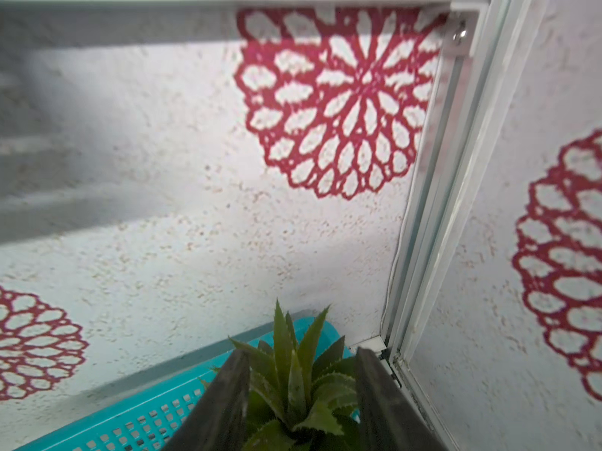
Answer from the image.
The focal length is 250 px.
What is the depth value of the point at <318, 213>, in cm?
26.7 centimeters
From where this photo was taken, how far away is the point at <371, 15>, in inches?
7.2 inches
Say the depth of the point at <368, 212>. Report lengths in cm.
28.6 centimeters
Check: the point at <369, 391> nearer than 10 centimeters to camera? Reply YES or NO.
YES
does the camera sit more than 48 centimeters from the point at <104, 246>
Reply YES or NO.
NO
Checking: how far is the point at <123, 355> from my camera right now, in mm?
298 millimeters
